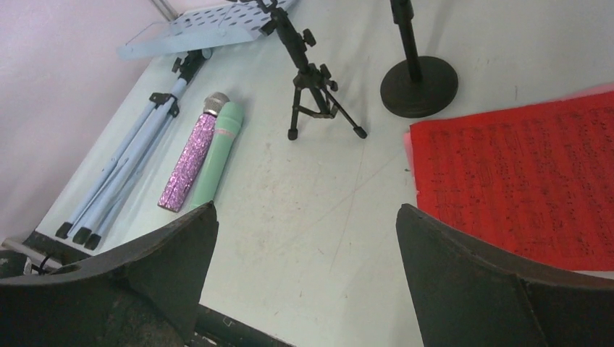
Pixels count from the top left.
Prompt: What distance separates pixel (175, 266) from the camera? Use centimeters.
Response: 10.2

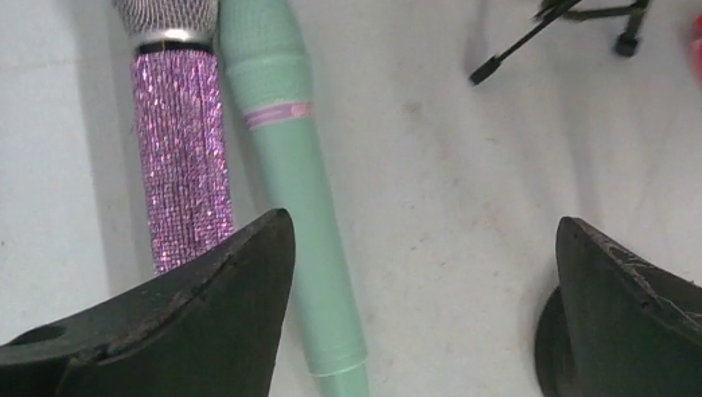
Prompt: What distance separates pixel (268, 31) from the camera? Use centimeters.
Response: 29.5

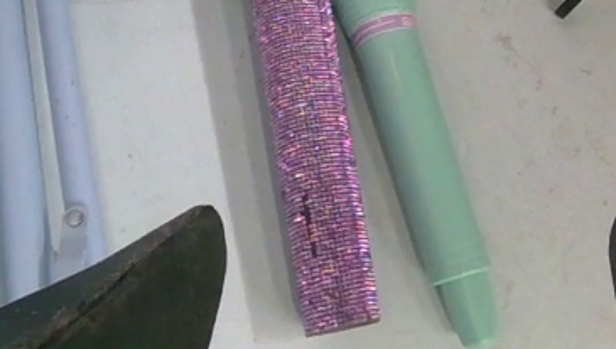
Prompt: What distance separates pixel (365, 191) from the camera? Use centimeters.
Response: 38.7

